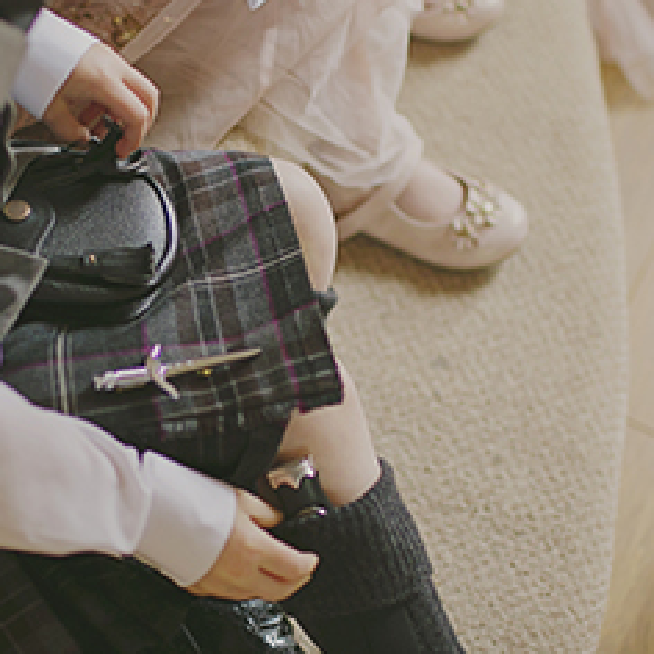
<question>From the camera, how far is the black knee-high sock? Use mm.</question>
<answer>815</answer>
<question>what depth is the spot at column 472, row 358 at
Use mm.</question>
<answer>1082</answer>
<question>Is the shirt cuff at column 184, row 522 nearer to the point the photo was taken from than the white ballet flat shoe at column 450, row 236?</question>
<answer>Yes.</answer>
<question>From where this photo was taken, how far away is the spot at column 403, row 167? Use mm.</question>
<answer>1064</answer>
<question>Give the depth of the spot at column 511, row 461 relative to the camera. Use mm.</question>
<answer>1050</answer>
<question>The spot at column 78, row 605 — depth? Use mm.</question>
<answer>777</answer>
